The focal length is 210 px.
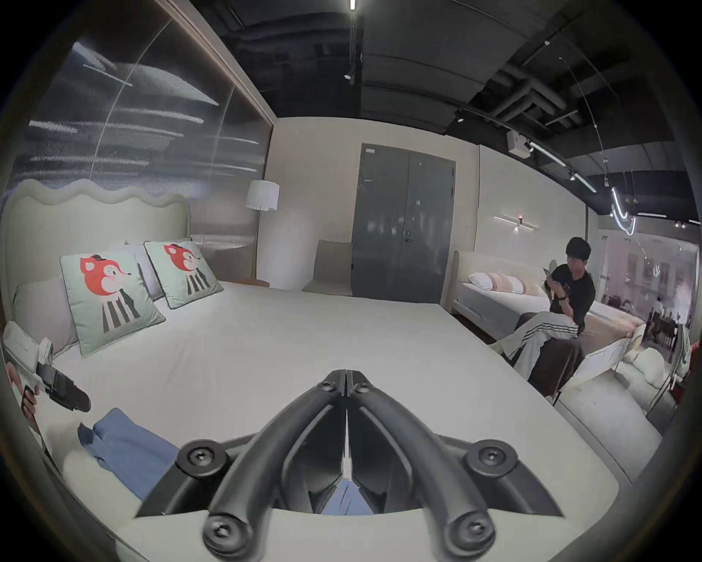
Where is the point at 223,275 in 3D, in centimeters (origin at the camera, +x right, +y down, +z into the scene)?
(-143.6, -7.9, 206.1)

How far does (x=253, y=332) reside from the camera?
0.713m

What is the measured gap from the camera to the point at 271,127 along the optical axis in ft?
8.047

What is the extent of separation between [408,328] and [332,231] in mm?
2142

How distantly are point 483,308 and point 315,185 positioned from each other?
2672 millimetres

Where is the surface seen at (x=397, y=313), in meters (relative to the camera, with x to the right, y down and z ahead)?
(0.255, 0.173, 1.120)

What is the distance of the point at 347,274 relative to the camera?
6.879 ft

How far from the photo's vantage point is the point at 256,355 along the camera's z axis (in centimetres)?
57.4

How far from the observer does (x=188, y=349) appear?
511mm

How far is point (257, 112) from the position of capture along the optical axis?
1.968m

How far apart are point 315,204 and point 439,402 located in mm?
2760

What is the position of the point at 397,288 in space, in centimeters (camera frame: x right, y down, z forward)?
(67.5, 9.1, 298.7)

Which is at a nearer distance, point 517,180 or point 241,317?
point 241,317

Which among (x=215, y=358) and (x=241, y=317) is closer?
(x=215, y=358)

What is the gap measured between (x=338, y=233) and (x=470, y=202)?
2106 millimetres

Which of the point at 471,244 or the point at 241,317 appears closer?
the point at 241,317

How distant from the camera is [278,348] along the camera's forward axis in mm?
638

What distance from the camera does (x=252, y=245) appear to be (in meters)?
2.658

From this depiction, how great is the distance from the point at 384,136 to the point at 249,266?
2.690m

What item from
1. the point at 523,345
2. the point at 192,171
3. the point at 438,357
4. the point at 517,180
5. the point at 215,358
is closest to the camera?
the point at 215,358

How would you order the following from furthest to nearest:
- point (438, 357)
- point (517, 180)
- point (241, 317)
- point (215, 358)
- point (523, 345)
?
point (517, 180), point (523, 345), point (241, 317), point (438, 357), point (215, 358)

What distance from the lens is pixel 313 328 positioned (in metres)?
0.830

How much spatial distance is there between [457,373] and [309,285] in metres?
1.510
